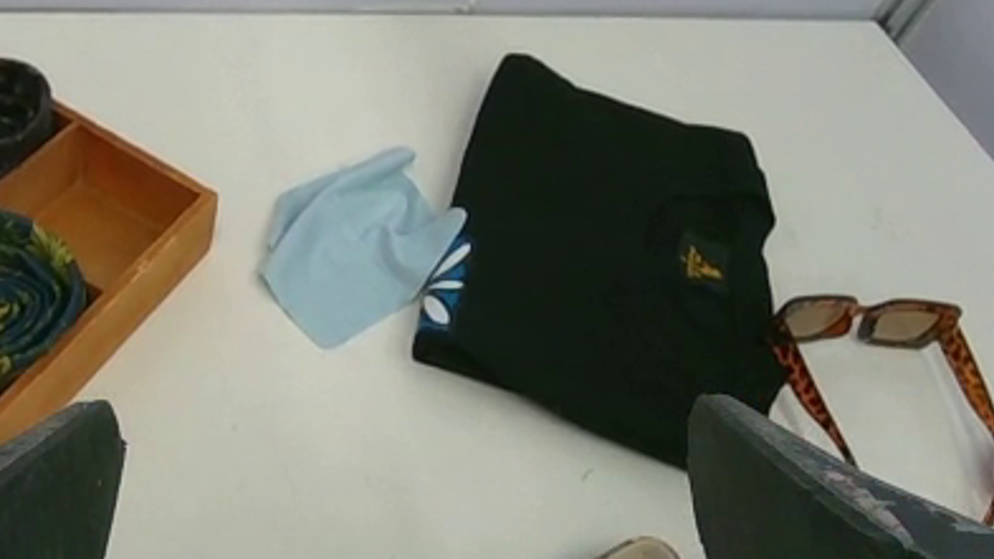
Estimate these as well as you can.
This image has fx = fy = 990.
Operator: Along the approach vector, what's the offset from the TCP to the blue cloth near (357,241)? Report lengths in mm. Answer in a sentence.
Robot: The remaining forward travel before the fingers are even with the blue cloth near (357,241) is 319 millimeters.
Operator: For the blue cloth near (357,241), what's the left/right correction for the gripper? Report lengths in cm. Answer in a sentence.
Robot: The lateral move that lines the hand up with the blue cloth near (357,241) is 2.9 centimeters left.
